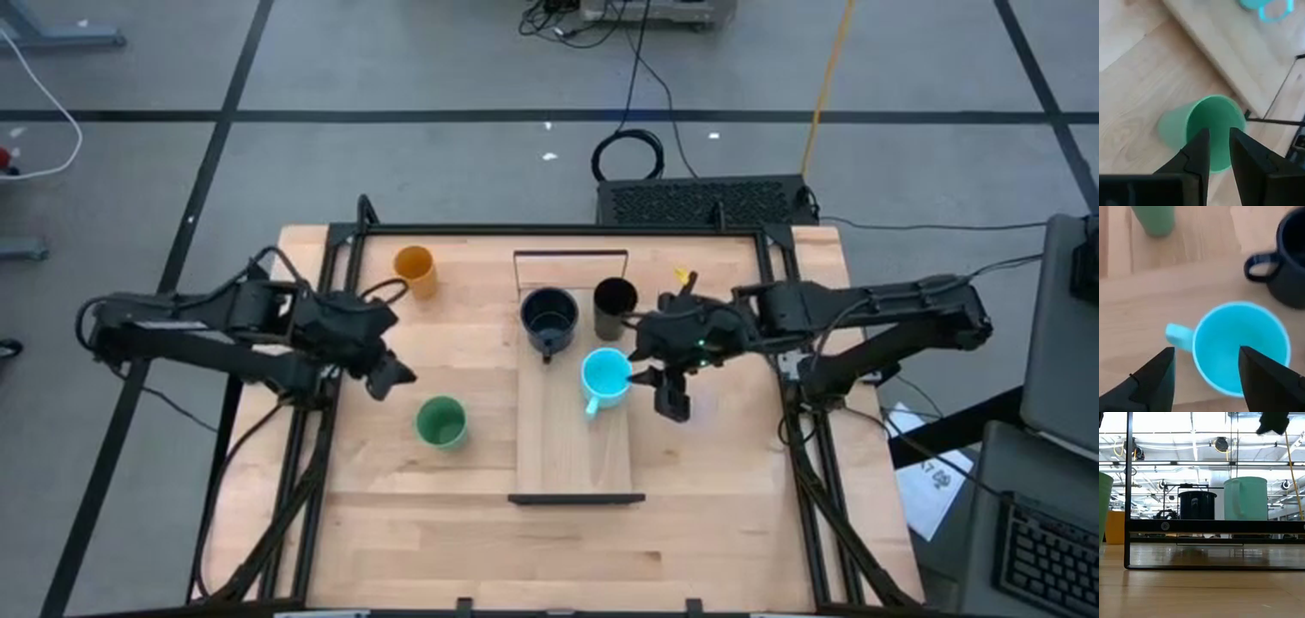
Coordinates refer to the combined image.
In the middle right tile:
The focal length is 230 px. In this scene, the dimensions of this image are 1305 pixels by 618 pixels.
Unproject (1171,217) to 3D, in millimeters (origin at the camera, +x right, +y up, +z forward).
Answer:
(-52, 157, 397)

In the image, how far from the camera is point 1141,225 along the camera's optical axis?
0.439m

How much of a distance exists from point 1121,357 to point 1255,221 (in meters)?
0.326

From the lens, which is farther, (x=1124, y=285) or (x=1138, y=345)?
(x=1124, y=285)

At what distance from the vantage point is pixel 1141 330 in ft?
1.027

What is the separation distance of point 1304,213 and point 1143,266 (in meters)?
0.257

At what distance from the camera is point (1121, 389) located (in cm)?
6.3

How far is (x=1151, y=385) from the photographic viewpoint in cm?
6.6

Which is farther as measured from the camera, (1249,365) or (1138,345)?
(1138,345)

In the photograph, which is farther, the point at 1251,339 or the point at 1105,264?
the point at 1105,264

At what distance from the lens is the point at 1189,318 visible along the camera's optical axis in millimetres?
316

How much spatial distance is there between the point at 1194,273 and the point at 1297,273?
0.147 m

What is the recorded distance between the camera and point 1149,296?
1.090ft

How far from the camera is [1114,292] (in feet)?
1.107

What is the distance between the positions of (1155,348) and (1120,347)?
0.157 ft

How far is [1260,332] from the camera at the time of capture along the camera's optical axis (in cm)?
23.9

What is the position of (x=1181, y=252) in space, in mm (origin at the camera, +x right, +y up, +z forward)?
(-38, 100, 410)
